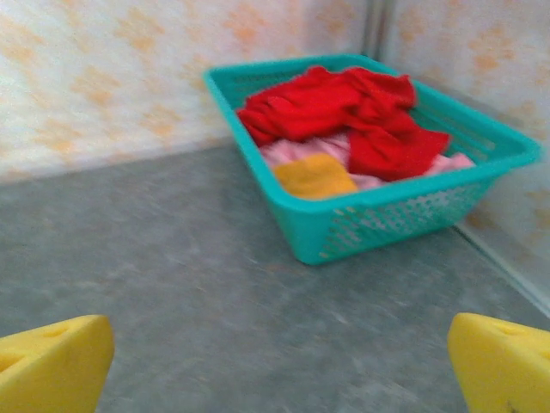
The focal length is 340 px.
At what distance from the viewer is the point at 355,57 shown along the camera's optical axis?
528 millimetres

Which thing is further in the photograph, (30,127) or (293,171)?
(30,127)

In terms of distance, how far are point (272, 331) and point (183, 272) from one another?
10.7cm

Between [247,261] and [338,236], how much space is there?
97mm

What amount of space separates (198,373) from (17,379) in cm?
20.8

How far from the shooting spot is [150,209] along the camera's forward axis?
1.309 feet

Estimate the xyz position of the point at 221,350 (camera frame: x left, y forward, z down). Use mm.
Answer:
(45, 261, 115)

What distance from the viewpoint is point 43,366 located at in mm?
68

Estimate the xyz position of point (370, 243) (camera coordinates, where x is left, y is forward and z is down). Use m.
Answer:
(-0.091, 0.330, 0.039)

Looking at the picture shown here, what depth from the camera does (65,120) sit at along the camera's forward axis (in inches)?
18.27

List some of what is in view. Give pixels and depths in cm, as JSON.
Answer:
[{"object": "basket", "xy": [387, 219], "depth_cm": 29.9}]

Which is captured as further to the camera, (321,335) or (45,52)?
(45,52)

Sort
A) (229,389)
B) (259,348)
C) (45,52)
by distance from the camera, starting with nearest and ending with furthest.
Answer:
(229,389)
(259,348)
(45,52)

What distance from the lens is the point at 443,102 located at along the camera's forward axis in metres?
0.39

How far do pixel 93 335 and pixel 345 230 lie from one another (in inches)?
9.05

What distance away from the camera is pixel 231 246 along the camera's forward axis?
1.148ft

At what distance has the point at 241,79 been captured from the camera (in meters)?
0.50

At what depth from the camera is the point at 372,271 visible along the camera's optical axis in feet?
1.06
